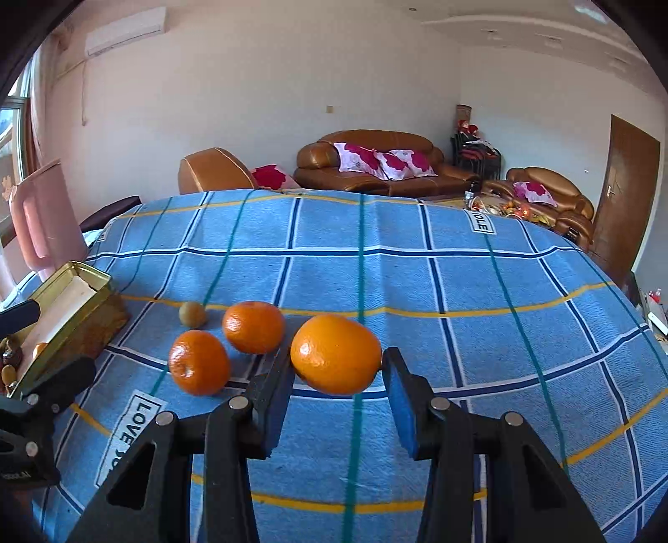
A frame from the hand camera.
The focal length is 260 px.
How far away from the viewer does point (x=492, y=96) sit? In cm, please.
Answer:
253
What's the depth of point (x=483, y=191) in this frame? In cm, please.
Answer:
257
is point (x=281, y=143) behind point (x=514, y=343) depth-wise
Answer:
yes
the camera and point (x=247, y=446) more than 4 cm apart?
Answer:
yes
From where this photo was taken, how far away is point (x=340, y=369)? In cm, please.
Answer:
10
In this picture, how far from the camera is point (x=442, y=88)? In cm, please.
Answer:
274
Work out how far point (x=483, y=191) is from point (x=514, y=343). In cm, please.
Answer:
312
